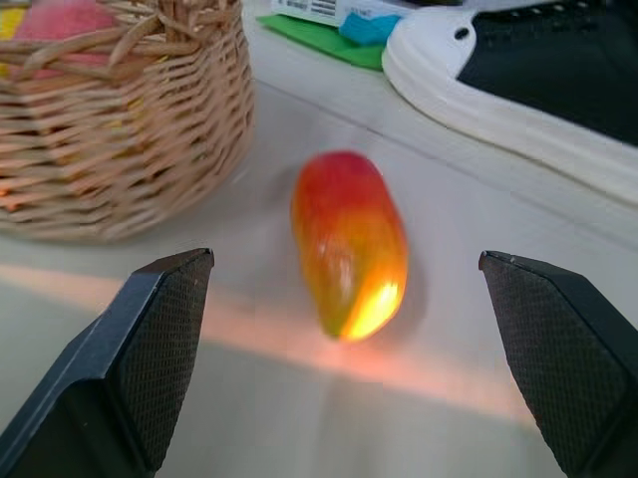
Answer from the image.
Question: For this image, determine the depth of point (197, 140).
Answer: about 198 millimetres

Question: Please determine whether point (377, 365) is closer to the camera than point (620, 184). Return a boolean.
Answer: true

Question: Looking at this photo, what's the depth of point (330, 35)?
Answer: about 403 millimetres

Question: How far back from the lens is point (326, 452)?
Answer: about 154 millimetres

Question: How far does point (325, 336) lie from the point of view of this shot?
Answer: about 188 millimetres

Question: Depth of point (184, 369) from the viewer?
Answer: about 81 millimetres

